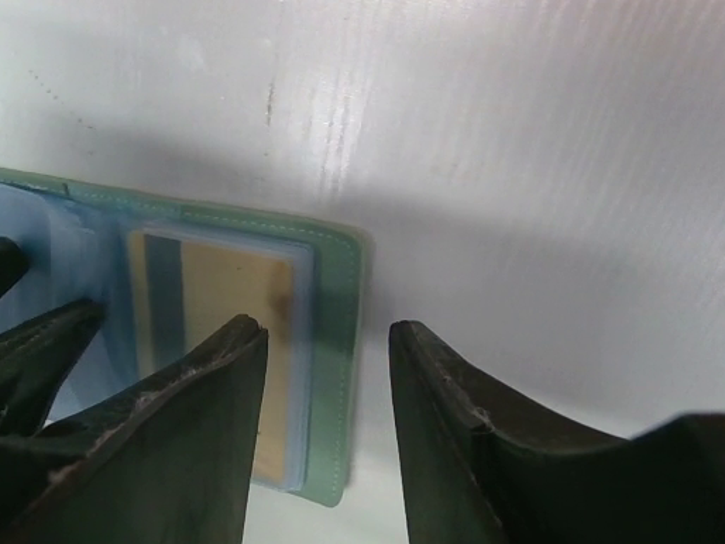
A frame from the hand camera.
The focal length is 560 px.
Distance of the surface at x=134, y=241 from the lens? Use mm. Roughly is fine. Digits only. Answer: 174
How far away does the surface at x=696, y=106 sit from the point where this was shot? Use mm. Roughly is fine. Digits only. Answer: 124
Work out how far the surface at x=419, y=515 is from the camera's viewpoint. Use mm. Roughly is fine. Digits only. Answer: 103
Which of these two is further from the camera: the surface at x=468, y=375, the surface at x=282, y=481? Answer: surface at x=282, y=481
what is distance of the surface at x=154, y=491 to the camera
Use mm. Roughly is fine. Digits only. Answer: 62
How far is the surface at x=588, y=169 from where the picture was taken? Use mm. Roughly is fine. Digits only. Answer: 135
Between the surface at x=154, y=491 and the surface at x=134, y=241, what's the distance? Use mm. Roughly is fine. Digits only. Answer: 127
